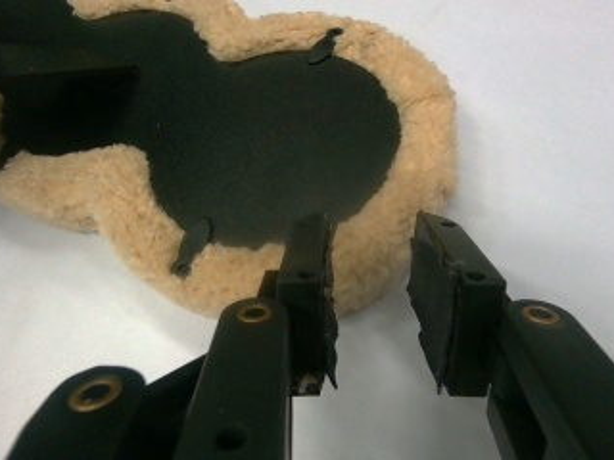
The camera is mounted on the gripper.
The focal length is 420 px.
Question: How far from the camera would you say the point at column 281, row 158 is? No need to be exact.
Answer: 14 cm.

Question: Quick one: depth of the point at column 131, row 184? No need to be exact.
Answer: 14 cm.

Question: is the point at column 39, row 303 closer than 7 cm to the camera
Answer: No.

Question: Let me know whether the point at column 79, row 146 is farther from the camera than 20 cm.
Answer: No.

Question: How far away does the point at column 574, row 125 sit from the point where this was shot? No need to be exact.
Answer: 17 cm.

